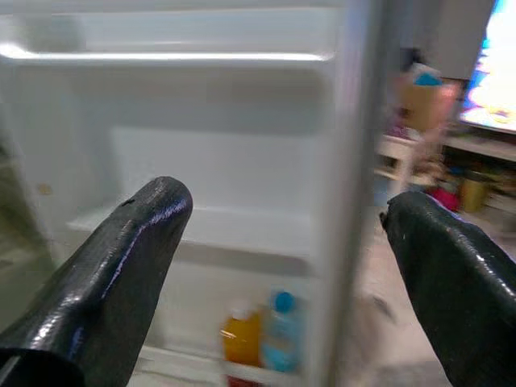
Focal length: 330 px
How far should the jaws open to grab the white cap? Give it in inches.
1.3
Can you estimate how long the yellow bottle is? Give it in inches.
3.5
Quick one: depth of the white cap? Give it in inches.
18.3
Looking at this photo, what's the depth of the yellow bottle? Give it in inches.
18.1
